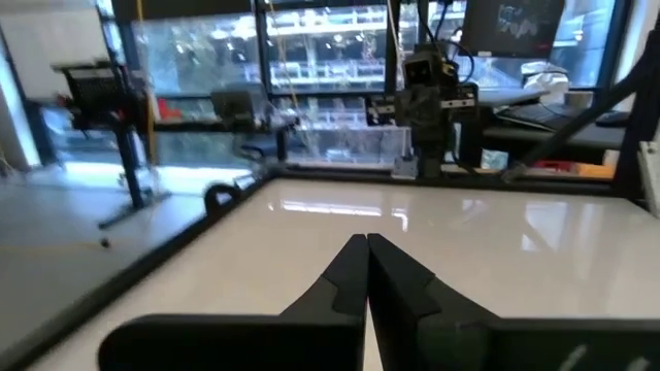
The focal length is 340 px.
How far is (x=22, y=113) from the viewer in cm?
335.2

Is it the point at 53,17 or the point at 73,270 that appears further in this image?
the point at 53,17

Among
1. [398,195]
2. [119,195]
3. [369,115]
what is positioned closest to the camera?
[369,115]

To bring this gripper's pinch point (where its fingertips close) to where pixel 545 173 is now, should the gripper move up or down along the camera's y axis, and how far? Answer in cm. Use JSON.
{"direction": "up", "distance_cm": 5.3}

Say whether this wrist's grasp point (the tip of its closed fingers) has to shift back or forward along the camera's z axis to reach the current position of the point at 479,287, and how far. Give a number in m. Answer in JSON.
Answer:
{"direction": "forward", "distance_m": 0.279}

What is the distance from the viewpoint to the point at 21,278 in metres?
1.86

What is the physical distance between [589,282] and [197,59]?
142.32 inches

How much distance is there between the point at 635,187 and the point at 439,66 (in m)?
0.45

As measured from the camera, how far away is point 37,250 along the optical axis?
6.999ft

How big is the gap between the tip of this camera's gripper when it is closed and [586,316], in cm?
35.7

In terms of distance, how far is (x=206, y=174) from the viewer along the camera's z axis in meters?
3.58

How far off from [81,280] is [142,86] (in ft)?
3.84

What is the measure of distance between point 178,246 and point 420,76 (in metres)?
0.46

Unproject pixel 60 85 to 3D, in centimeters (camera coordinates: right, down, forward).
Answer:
(-271.4, -103.8, 328.7)

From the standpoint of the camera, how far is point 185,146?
3.58 metres

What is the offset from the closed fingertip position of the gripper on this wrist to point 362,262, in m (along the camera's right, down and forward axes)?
(-0.003, -0.001, -0.028)

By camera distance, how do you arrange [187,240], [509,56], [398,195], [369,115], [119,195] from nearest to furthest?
1. [187,240]
2. [369,115]
3. [398,195]
4. [509,56]
5. [119,195]

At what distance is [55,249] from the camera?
7.027ft

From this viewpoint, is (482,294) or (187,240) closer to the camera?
(482,294)

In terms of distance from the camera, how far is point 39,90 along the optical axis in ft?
10.91

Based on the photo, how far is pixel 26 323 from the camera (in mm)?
1535

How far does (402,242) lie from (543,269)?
182mm

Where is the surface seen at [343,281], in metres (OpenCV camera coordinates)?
(0.002, 0.020, 0.071)

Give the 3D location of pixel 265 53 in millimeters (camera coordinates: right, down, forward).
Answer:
(-635, -1282, 3132)

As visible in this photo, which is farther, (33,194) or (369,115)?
(33,194)

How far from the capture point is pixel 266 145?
2.83 metres

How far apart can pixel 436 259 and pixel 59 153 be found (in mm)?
4371
